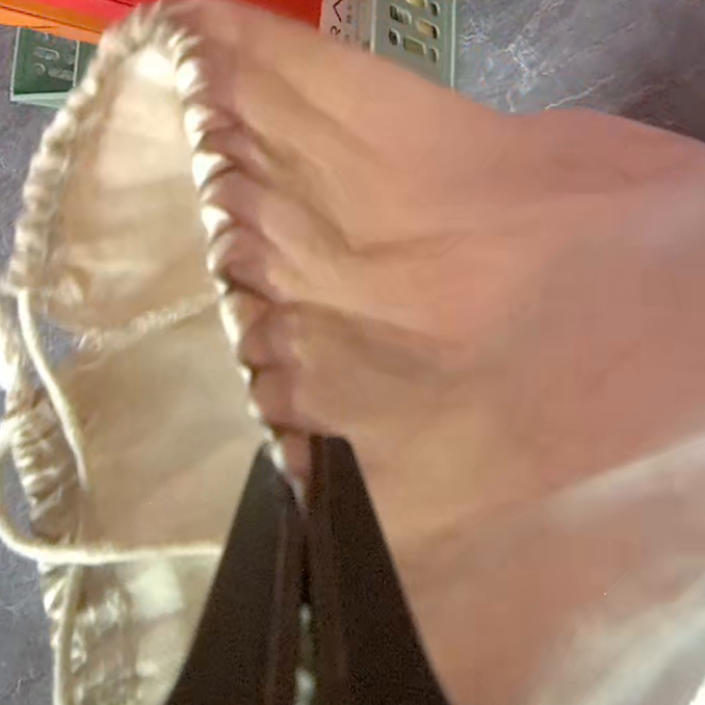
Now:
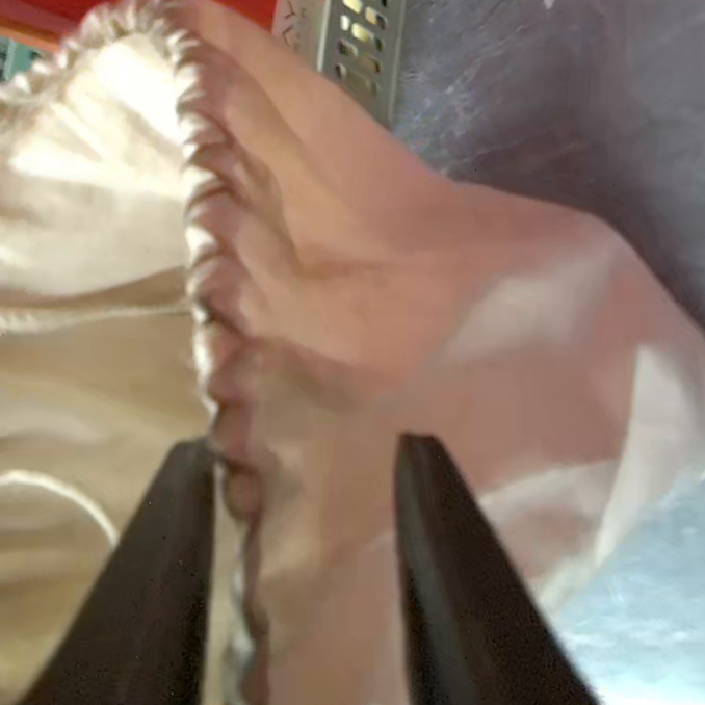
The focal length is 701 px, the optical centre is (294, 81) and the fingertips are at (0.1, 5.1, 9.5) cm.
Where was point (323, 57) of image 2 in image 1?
[376, 27]
